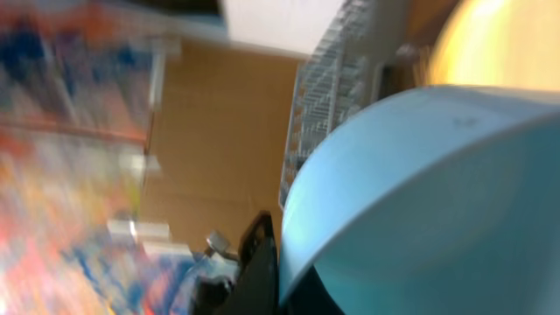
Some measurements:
Give the 3D distance separating the spot at (98, 68) and the spot at (38, 46). I need it in cm. Round it. -> 22
From where this photo was taken, how far away is the spot at (276, 178), in cm? Round it. -> 111
So how far away from us is the spot at (98, 137) in this picture, in cm? Round it. -> 108
